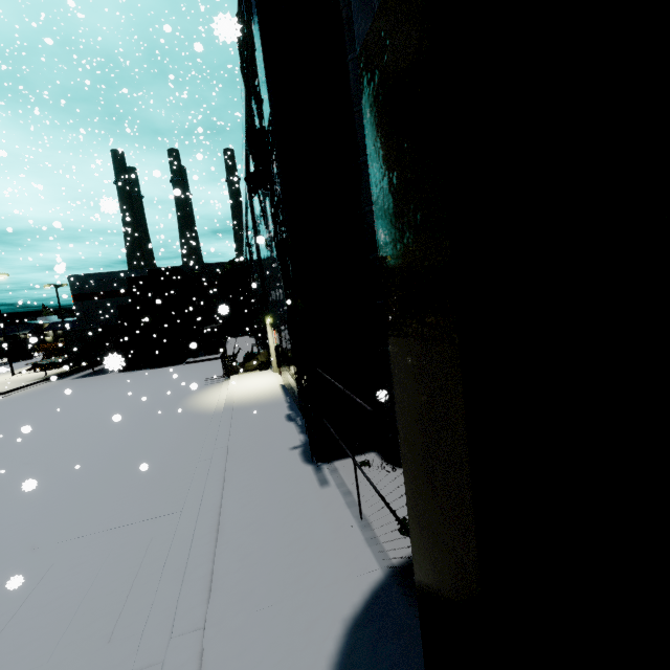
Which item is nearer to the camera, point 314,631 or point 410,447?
point 410,447

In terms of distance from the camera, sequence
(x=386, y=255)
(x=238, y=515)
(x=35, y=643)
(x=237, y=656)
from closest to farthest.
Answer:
1. (x=386, y=255)
2. (x=237, y=656)
3. (x=35, y=643)
4. (x=238, y=515)

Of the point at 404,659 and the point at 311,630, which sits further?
the point at 311,630

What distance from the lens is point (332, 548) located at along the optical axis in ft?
14.5

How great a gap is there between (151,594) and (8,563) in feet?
9.78

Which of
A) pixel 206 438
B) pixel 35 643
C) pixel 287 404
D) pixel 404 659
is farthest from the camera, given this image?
pixel 287 404

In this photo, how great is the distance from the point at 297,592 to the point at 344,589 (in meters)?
0.54

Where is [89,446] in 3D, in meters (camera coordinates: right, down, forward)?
(-7.67, 3.48, 10.47)

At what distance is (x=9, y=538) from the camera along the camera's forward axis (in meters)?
6.06

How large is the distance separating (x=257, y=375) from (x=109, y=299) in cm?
3790

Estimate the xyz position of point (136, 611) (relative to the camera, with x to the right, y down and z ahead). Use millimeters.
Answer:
(-2454, 3426, 4145)

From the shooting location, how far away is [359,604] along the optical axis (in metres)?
3.57

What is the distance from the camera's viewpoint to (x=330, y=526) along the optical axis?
16.0 feet

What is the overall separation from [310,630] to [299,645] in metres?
0.15

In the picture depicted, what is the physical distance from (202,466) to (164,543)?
2562 mm

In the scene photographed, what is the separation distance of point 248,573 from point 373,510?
76.0 inches

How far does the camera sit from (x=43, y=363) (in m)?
28.8

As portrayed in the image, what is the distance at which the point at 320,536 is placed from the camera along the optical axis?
185 inches

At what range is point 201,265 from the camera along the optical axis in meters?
46.8

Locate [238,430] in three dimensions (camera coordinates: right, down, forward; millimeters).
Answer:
(-2721, 2692, 9414)

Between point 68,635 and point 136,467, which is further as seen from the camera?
point 136,467

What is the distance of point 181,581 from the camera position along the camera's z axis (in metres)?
4.43

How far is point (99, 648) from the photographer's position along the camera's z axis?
372 cm
